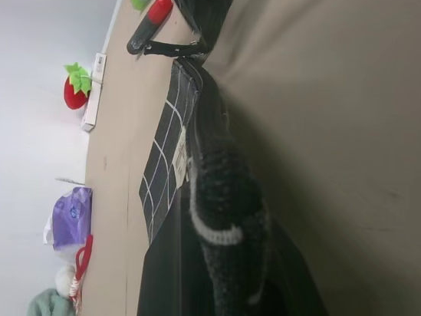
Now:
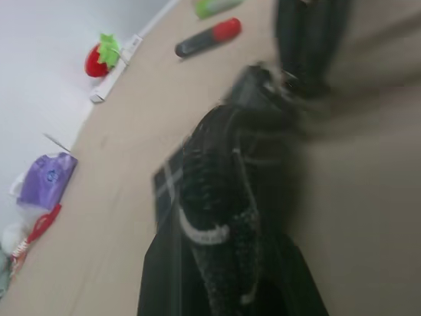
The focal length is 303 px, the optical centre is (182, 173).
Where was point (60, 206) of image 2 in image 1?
[92, 236]
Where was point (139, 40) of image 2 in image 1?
[103, 57]
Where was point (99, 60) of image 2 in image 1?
[75, 91]
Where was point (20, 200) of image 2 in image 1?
[56, 245]
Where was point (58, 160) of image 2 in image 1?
[74, 196]
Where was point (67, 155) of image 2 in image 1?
[80, 188]
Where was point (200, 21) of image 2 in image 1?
[141, 13]
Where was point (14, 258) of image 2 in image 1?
[73, 298]
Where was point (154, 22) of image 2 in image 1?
[109, 34]
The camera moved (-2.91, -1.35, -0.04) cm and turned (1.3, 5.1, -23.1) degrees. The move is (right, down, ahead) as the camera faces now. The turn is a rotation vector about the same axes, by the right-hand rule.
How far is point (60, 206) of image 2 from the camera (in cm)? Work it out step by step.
Same point in image 1: (92, 236)
Lens distortion: small
With the camera's turn undone = (92, 236) rotated by (-1.3, -5.1, 23.1) degrees = (42, 198)
Shift in x = 42 - 60 = -18 px
Pixels from centre = 42 - 182 = -140 px
Depth = (focal length * move right - pixels from centre * move ahead) / shift = (303 * (-2.91) - (-140) * (-0.04)) / (-18) = (-881.73 - 5.6) / (-18) = -887.33 / (-18) = 49.3 cm
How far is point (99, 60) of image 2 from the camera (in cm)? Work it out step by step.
Same point in image 1: (75, 91)
Lens distortion: small
With the camera's turn undone = (75, 91) rotated by (-1.3, -5.1, 23.1) degrees = (86, 54)
Shift in x = 86 - 99 = -13 px
Pixels from centre = 86 - 182 = -96 px
Depth = (focal length * move right - pixels from centre * move ahead) / shift = (303 * (-2.91) - (-96) * (-0.04)) / (-13) = (-881.73 - 3.84) / (-13) = -885.57 / (-13) = 68.1 cm
